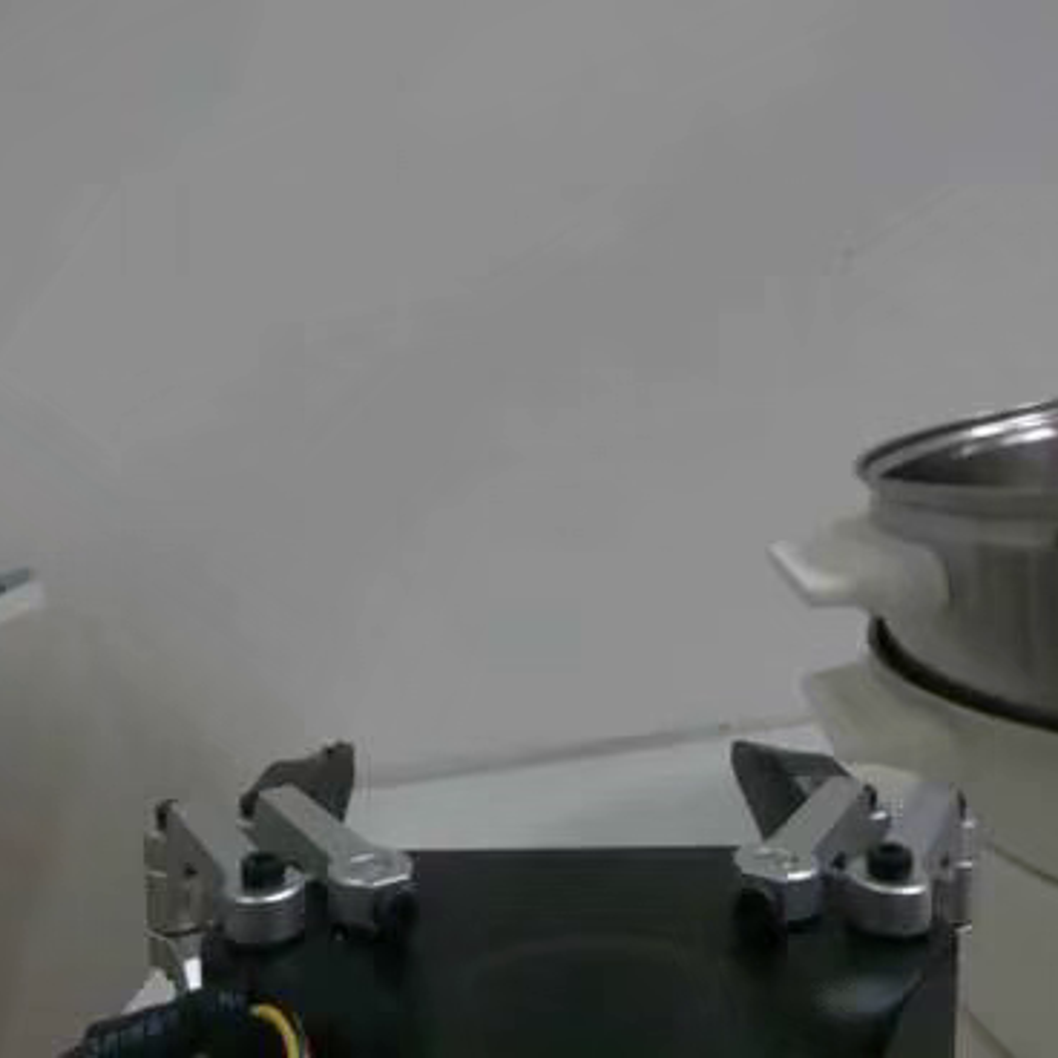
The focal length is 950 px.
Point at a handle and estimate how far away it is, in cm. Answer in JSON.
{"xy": [855, 567], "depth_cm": 32.7}
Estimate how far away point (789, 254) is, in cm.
64.3
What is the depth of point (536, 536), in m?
0.690
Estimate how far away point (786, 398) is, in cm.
65.9
